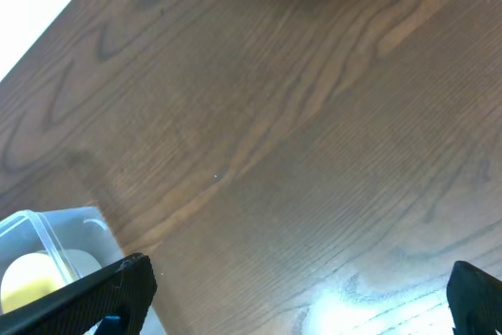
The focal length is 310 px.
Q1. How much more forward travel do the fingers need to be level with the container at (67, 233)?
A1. About 242 millimetres.

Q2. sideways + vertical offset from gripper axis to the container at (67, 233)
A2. Shift 289 millimetres to the left and 160 millimetres down.

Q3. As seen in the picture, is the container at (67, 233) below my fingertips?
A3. No.

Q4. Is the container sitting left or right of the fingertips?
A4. I'd say left.

